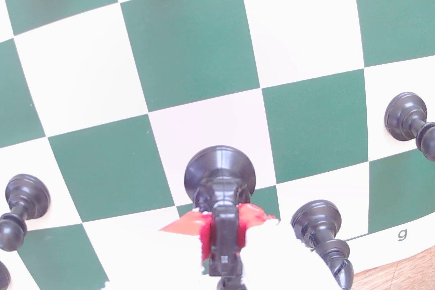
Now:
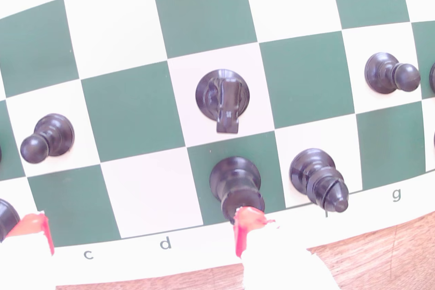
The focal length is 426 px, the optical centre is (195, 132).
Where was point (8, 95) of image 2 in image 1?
out of view
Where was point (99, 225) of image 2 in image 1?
[87, 276]
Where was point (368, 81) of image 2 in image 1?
[387, 126]
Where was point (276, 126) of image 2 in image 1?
[278, 180]
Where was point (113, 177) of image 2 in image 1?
[98, 236]
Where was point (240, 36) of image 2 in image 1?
[238, 81]
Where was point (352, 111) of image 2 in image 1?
[365, 160]
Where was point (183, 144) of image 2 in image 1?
[172, 204]
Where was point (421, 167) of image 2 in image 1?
[431, 206]
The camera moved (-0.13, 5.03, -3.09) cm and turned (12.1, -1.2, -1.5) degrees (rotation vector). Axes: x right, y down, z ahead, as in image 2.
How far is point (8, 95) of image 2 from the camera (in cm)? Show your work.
In image 1: out of view, so can't triangulate
Depth ≈ 16.6 cm
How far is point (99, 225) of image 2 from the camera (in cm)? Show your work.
In image 1: (87, 276)
Lens distortion: too large to triangulate
Depth ≈ 17.7 cm
